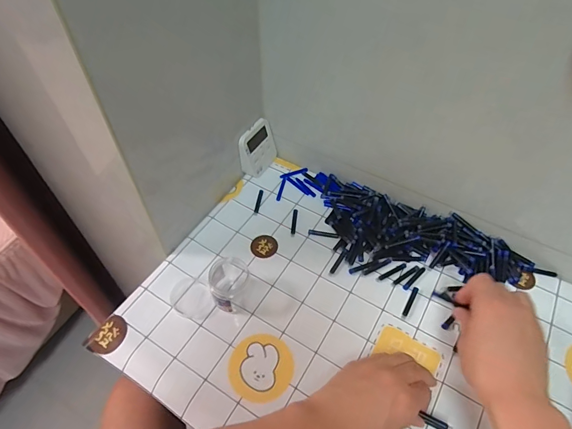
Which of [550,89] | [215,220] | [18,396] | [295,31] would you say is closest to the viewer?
[550,89]

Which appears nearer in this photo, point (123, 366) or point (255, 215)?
point (123, 366)

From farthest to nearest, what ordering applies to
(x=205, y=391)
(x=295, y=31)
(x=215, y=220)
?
(x=215, y=220) > (x=295, y=31) > (x=205, y=391)

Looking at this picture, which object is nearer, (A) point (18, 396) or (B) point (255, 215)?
(B) point (255, 215)

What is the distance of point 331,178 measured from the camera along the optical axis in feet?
2.13

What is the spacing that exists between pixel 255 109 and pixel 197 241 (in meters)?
0.24

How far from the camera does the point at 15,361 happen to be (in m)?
0.96

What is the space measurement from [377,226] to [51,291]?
32.84 inches

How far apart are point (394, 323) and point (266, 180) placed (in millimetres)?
310

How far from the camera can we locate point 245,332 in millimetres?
493

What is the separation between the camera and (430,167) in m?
0.56

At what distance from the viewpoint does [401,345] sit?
485 mm

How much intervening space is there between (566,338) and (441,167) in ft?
0.89

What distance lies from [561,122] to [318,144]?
1.106ft

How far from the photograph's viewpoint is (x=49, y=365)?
115.9 cm

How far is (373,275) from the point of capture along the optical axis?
0.55 m

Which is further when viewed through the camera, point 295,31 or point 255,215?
point 255,215

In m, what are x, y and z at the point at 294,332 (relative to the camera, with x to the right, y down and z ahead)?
(0.011, 0.152, 0.495)

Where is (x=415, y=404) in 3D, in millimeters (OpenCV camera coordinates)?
(127, 187, 379)

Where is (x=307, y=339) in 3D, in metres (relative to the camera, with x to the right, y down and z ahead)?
(0.027, 0.159, 0.489)

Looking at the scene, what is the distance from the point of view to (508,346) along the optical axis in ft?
1.19

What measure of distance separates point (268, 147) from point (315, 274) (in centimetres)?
24.8

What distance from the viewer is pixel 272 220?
0.61 metres
